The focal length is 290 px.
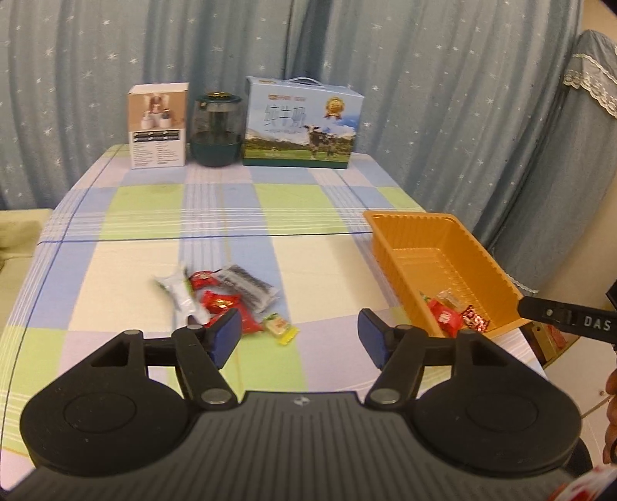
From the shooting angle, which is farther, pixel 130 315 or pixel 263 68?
pixel 263 68

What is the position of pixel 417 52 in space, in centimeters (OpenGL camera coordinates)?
(38.4, 62.9, -74.1)

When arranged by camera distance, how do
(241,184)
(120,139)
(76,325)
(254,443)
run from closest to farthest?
1. (254,443)
2. (76,325)
3. (241,184)
4. (120,139)

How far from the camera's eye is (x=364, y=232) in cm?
53.8

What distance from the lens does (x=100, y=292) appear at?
32.5 centimetres

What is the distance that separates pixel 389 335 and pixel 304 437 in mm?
62

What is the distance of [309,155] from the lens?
698 millimetres

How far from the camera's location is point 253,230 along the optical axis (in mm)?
485

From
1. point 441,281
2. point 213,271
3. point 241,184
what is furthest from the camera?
point 241,184

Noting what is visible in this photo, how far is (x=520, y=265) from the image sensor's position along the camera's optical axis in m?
1.109

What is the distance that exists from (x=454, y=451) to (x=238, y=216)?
0.498m

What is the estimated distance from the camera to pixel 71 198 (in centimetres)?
45.8

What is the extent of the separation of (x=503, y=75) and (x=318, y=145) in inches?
36.54

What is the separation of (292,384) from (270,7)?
805mm

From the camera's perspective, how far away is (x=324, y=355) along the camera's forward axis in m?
0.327

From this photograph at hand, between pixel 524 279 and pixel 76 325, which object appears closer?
pixel 76 325

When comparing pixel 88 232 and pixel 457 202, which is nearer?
pixel 88 232

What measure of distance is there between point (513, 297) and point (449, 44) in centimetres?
90.2

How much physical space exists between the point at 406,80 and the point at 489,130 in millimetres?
487

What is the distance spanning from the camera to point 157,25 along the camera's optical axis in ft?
1.797

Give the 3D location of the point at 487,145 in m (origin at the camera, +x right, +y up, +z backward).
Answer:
(0.809, 0.428, -1.007)

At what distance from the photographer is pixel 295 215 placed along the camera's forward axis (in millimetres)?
541

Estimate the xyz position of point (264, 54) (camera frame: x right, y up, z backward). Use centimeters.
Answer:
(-9.4, 49.7, -63.4)
